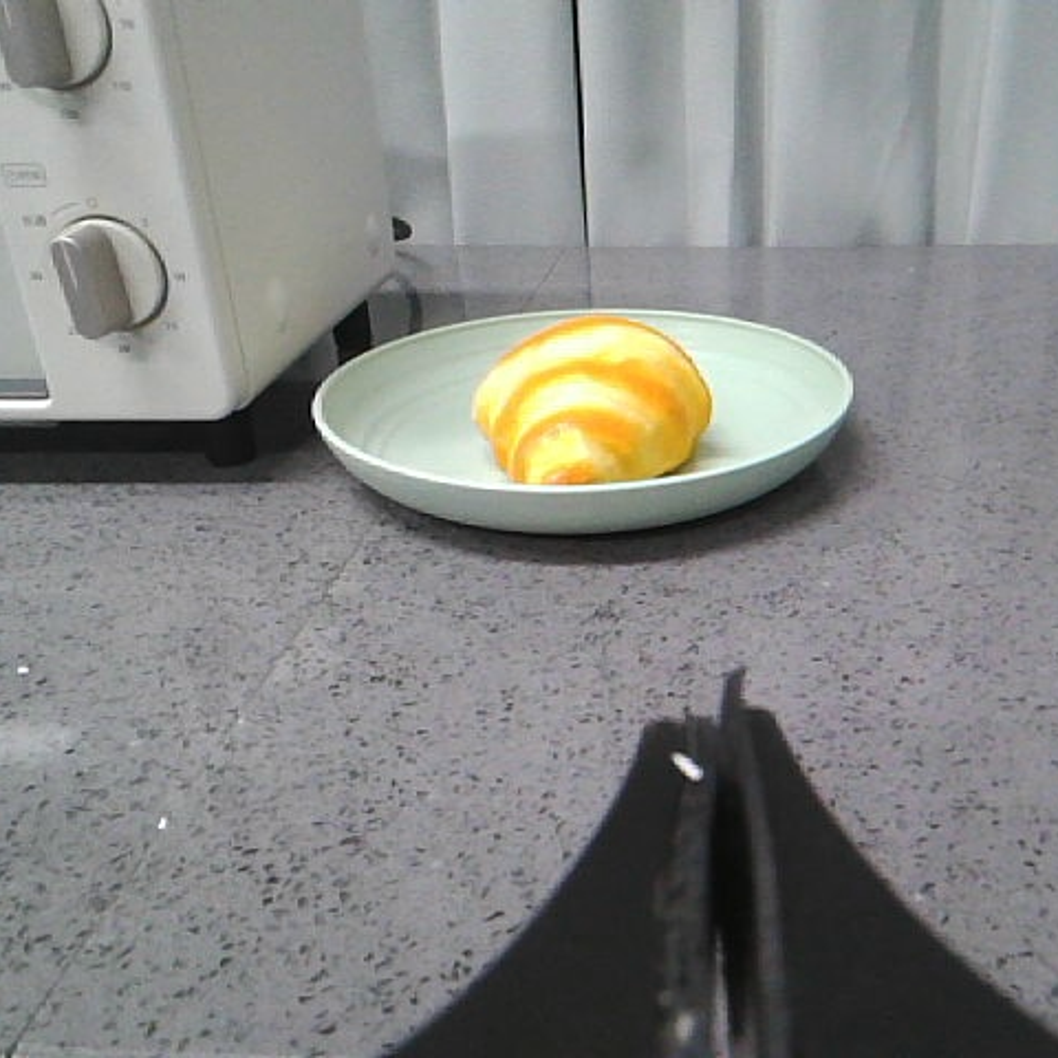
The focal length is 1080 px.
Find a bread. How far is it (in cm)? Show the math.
Position in the image: (594, 402)
Endpoints: (474, 400), (710, 400)
Span in the image = 710 - 474 = 236 px
Physical span ≈ 8.2 cm
Depth = focal length · physical span / span in the image = 1080 · 8.2 / 236 = 37.5 cm
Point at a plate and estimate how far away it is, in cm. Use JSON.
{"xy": [393, 413], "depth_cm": 42.0}
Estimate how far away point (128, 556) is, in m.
0.34
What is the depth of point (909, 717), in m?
0.26
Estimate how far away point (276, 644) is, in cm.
29.8
